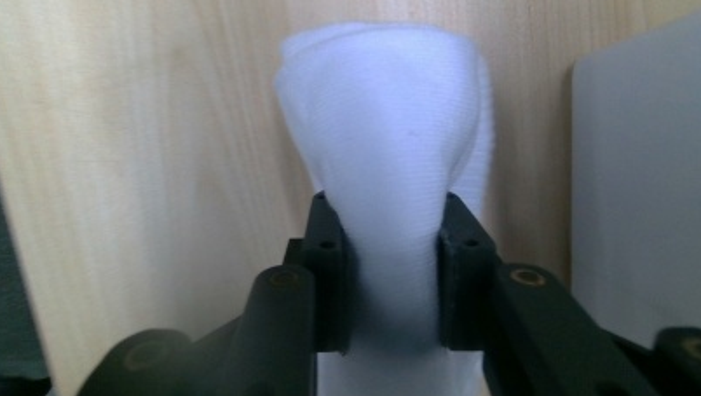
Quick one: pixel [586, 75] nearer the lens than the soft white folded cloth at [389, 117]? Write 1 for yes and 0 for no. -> 0
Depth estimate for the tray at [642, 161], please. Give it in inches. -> 4.0 in
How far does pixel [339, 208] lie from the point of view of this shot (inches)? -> 3.6 in
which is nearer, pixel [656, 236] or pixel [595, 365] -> pixel [595, 365]
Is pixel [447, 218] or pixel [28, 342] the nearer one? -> pixel [447, 218]
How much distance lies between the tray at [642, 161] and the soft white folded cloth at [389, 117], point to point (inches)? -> 2.8 in
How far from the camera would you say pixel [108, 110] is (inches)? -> 5.0 in
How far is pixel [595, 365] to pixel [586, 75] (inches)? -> 4.1 in
